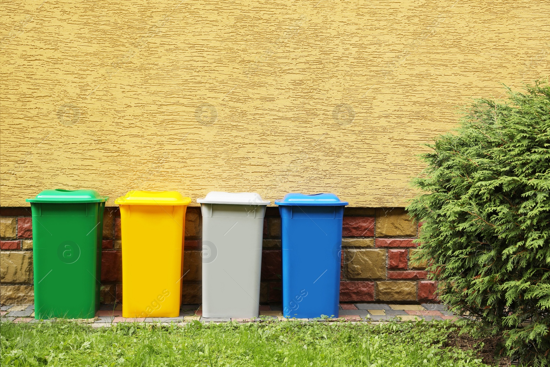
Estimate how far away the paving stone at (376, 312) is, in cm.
430.5
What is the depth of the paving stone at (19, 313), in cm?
410.2
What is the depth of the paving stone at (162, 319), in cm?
391.4
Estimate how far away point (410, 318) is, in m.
4.047
